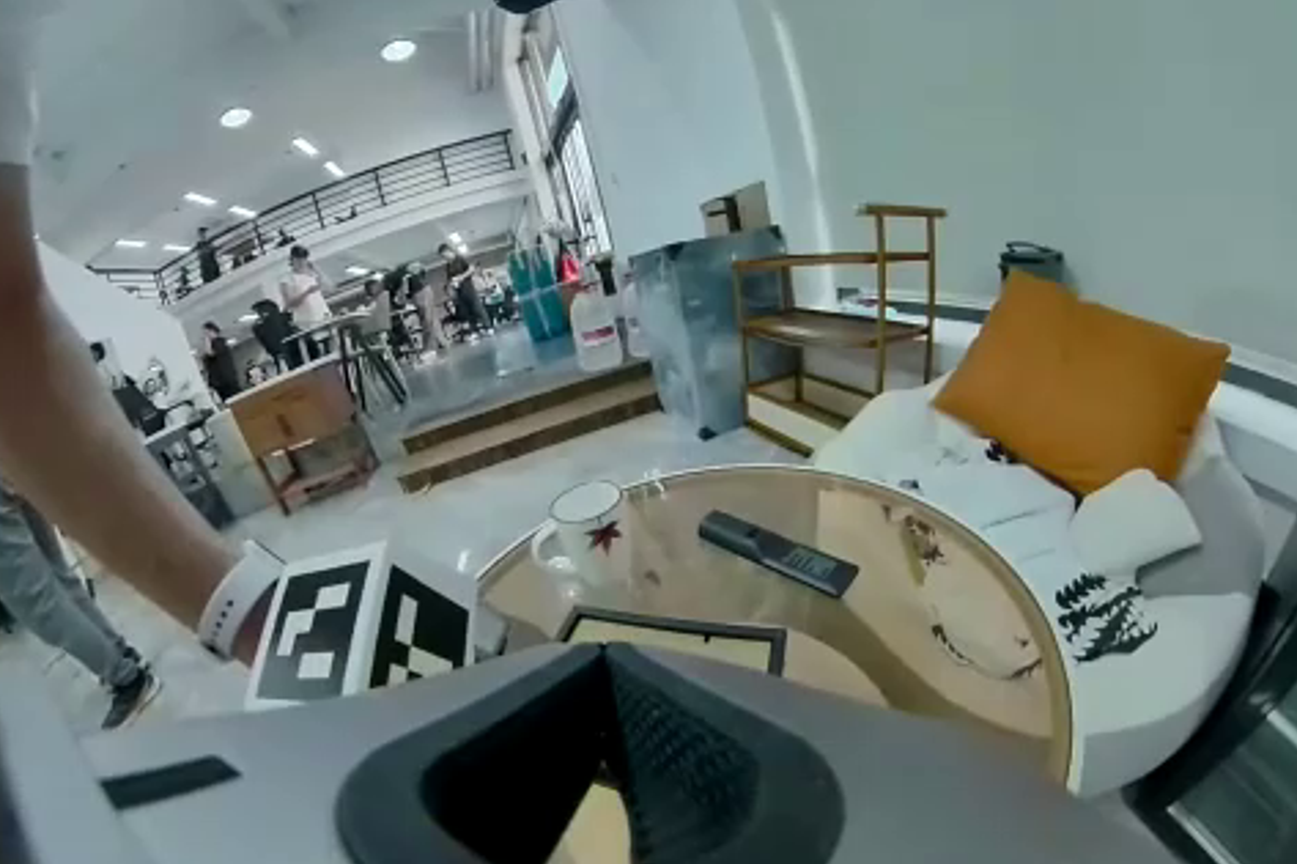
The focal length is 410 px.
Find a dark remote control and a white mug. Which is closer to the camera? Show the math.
Dark remote control: pixel (722, 528), depth ≈ 45.3 cm
White mug: pixel (582, 544), depth ≈ 39.8 cm
Compare the depths: 39.8 < 45.3
Closer: white mug
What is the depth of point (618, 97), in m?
2.422
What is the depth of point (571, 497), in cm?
43.2
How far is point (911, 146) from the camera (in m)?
1.040
